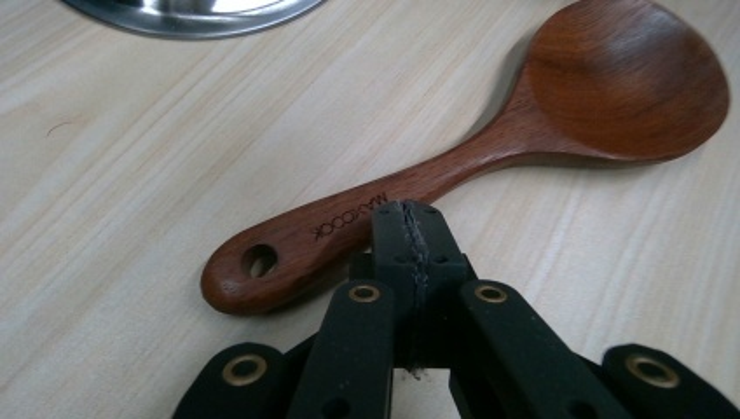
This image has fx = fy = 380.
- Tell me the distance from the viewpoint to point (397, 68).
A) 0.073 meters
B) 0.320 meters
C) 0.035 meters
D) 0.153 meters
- D
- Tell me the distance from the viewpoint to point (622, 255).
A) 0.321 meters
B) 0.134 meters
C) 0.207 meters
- B
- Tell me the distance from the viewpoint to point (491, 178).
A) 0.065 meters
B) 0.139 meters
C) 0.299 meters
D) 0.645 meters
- B
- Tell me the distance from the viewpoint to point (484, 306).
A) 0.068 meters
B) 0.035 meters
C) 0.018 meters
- A
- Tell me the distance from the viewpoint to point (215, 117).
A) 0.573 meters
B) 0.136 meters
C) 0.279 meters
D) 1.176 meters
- B
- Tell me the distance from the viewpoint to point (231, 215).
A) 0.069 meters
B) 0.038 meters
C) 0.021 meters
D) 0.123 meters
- D
